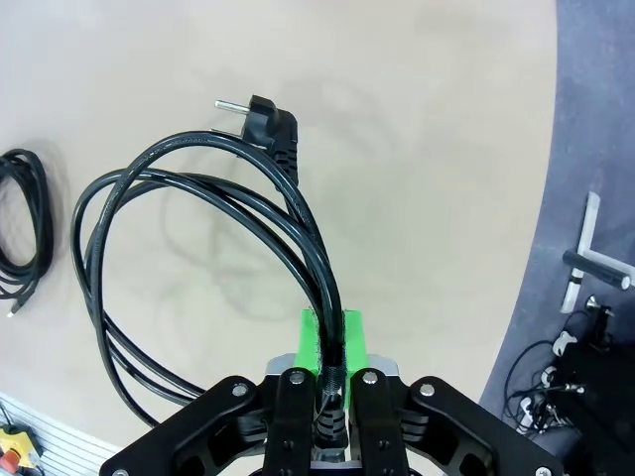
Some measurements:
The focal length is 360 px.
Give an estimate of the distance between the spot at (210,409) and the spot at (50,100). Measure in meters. roughly 0.306 meters
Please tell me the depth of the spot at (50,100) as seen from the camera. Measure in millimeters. roughly 235 millimeters
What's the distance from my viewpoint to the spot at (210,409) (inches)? roughly 3.5 inches
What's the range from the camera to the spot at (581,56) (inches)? roughly 40.2 inches
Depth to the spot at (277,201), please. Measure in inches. roughly 10.1 inches
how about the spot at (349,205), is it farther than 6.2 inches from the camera yes
